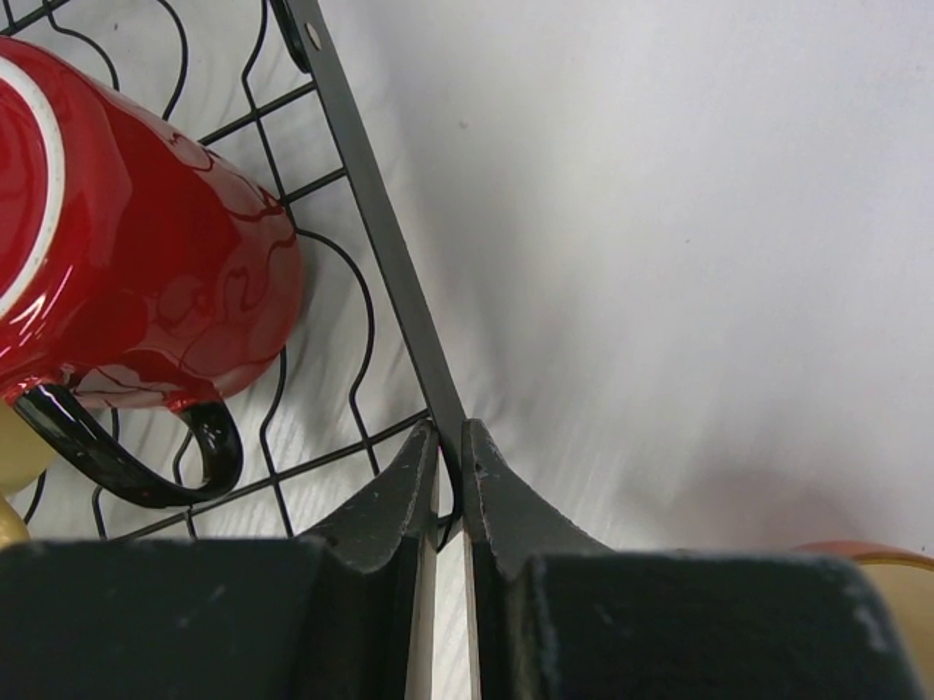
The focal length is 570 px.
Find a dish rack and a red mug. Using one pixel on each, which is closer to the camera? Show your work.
Dish rack: at (286, 124), depth ≈ 23.3 cm
Red mug: at (151, 263), depth ≈ 13.6 cm
Comparison: 13.6 < 23.3
Closer: red mug
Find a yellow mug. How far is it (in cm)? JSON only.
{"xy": [26, 455], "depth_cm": 20.8}
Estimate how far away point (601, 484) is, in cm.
19.5
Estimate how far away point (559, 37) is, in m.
0.213
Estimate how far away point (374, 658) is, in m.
0.046
